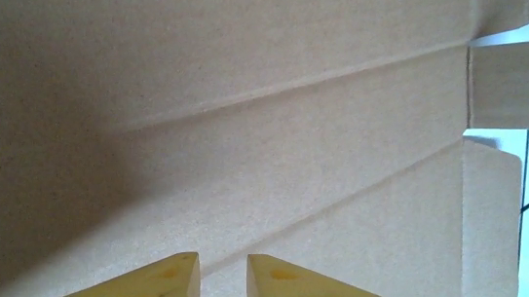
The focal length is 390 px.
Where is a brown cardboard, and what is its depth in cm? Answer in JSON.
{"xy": [499, 68], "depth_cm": 20.7}
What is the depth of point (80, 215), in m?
0.105
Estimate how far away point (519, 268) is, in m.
0.281
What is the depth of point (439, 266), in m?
0.217
